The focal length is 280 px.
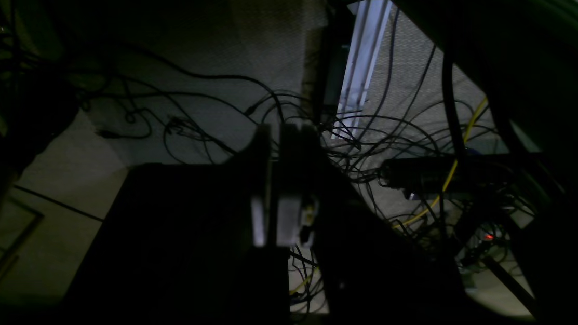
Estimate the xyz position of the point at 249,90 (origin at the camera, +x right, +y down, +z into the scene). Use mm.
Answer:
(-97, -172, 676)

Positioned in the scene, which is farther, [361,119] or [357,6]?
[361,119]

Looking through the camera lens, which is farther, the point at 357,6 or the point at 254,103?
the point at 254,103

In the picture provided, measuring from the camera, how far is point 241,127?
0.745m

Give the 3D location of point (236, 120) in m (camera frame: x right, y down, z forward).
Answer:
(-0.138, -0.110, 0.730)

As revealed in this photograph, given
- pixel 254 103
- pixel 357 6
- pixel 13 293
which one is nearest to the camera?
pixel 357 6

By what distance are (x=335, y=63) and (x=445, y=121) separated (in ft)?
1.248

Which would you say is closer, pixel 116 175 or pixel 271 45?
pixel 271 45

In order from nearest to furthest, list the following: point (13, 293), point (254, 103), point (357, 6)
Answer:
point (357, 6) < point (254, 103) < point (13, 293)

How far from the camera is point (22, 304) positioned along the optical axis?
155.3 cm

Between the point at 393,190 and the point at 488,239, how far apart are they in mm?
386

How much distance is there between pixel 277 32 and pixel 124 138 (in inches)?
20.12

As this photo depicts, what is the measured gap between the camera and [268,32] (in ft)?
1.941

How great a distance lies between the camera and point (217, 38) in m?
0.596

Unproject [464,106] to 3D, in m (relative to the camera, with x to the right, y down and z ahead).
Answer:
(0.452, -0.146, 0.744)

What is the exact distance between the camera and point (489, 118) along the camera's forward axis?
0.768 meters

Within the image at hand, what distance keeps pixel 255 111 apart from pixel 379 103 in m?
0.315

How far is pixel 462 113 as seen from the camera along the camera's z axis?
0.759 metres

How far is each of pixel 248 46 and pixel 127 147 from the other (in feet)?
1.519

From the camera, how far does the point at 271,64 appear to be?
635 millimetres

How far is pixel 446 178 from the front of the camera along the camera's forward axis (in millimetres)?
835

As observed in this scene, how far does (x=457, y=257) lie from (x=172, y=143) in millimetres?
1080

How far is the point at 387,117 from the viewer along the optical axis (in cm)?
74.9
